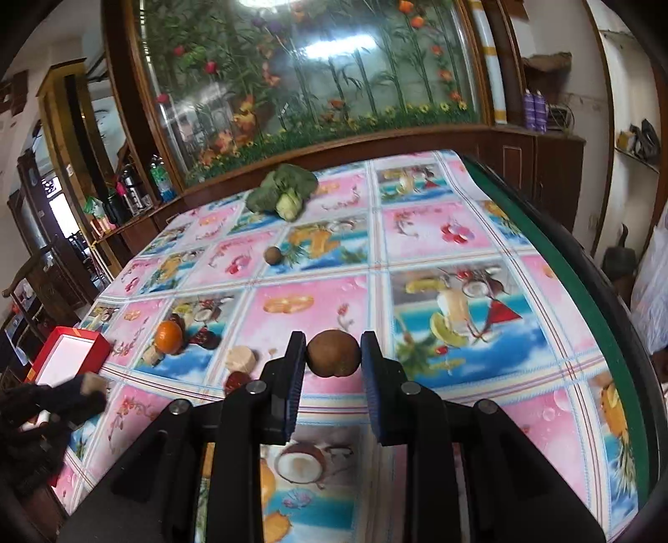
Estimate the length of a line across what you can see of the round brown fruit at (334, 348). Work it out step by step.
Actual size: about 2.1 cm
Endpoints: (334, 329), (334, 376)
Size in the image = 376 - 329 = 47 px
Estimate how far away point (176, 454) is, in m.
0.04
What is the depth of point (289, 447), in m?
0.13
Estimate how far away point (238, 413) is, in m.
0.06
